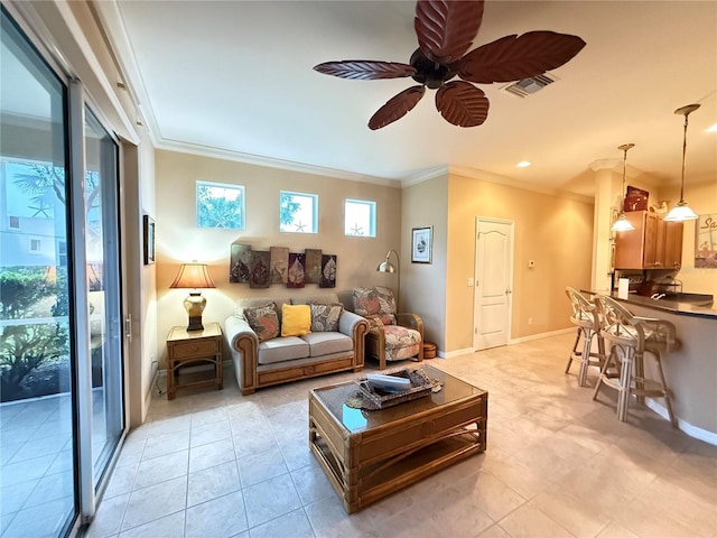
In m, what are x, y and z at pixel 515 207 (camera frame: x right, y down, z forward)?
(2.57, -1.00, 4.84)

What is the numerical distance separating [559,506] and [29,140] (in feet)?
10.5

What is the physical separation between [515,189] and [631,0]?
3579mm

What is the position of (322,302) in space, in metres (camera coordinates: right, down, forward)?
(-0.50, 0.46, 4.08)

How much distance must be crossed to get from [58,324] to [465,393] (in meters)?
2.43

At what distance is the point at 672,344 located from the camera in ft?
8.34

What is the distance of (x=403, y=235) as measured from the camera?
16.5 ft

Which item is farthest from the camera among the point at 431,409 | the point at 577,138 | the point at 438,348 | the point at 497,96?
the point at 438,348

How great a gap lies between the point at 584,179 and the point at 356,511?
544 cm

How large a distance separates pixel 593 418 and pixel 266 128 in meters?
4.11

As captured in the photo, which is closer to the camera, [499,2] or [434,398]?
[499,2]

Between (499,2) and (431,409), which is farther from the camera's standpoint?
(431,409)

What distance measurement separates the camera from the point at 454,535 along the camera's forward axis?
151 cm

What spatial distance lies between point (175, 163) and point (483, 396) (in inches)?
157

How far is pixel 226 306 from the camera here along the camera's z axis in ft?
12.4

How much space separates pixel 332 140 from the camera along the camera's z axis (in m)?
3.29

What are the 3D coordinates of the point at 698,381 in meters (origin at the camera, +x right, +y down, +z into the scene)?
(2.76, 0.92, 2.41)

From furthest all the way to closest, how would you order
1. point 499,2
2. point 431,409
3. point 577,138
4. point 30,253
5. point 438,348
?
point 438,348
point 577,138
point 431,409
point 499,2
point 30,253

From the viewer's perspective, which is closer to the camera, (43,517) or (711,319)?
(43,517)

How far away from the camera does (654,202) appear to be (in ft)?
16.9

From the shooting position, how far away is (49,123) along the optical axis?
4.62ft

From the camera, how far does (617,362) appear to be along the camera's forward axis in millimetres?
3062

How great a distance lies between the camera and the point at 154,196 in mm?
3283
